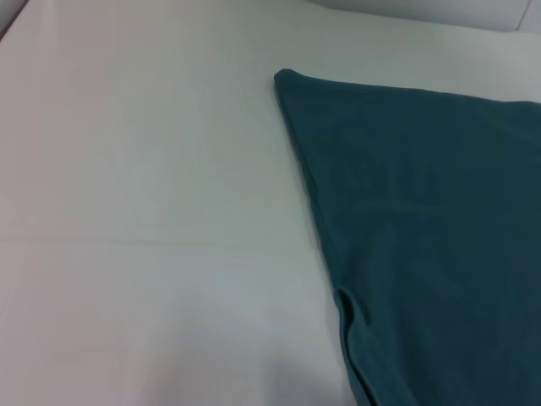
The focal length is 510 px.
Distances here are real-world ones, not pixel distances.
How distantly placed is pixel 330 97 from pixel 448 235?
22.1 centimetres

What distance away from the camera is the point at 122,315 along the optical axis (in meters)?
0.304

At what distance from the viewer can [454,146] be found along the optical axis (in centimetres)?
52.8

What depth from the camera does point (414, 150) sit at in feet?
1.665

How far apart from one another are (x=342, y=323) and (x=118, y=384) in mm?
138

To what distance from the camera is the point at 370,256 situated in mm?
377

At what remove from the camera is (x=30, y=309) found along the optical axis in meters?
0.298

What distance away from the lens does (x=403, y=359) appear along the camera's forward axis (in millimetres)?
309

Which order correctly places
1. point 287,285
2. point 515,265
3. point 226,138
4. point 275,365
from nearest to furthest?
point 275,365 < point 287,285 < point 515,265 < point 226,138

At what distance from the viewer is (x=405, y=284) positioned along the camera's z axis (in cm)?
35.7

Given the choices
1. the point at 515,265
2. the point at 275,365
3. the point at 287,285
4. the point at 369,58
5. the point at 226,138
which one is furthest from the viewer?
the point at 369,58

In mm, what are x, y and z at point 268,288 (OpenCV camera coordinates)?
(2, 54, 339)

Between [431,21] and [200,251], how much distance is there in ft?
2.229

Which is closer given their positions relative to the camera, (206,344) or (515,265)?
(206,344)

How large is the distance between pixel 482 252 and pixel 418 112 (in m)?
0.222

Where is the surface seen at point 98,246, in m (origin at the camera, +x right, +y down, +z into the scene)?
(-0.110, 0.027, 0.343)

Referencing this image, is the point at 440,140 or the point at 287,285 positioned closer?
the point at 287,285

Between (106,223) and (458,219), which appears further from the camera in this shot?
(458,219)

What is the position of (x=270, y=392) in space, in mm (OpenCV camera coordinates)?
(3, 101, 281)

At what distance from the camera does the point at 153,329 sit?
0.986 ft

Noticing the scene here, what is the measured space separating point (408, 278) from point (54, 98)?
1.143 ft

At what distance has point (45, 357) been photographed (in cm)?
27.6

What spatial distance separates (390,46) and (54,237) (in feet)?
1.828
